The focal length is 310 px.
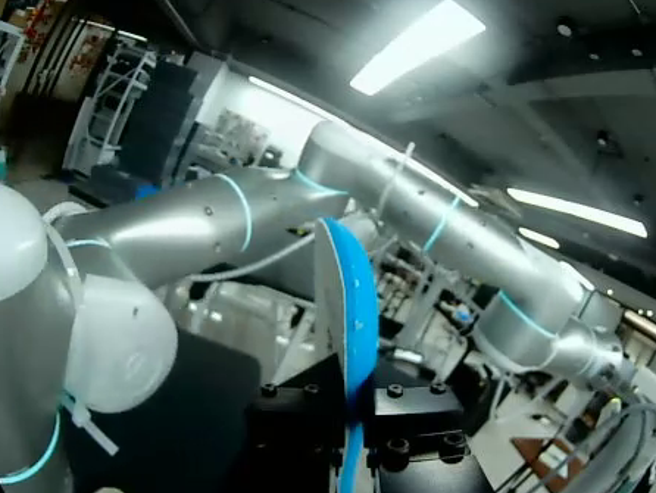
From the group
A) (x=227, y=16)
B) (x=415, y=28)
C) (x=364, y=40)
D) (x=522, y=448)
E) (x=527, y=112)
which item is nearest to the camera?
(x=522, y=448)

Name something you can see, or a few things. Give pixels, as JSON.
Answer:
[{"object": "insole", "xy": [350, 325]}]

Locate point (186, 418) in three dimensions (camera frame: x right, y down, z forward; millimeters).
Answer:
(-280, 328, 489)

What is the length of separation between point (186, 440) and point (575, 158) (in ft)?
14.570

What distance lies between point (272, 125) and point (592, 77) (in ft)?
15.834

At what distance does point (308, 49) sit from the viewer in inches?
163.82

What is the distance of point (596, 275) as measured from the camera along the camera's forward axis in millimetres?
4967

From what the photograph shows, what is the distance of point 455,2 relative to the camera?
115.3cm

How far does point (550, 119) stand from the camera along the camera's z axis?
273.3cm

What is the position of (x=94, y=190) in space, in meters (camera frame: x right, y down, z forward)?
(-1.206, -0.284, 1.250)

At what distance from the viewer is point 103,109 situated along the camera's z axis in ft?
9.679

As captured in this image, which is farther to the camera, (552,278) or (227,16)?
(227,16)

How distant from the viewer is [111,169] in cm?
130.4

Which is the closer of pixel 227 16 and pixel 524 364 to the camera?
pixel 524 364

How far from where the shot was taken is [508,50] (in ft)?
6.908

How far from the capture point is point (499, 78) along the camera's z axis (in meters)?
2.520

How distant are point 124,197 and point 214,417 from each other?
123.7cm

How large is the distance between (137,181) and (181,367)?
116.7 cm
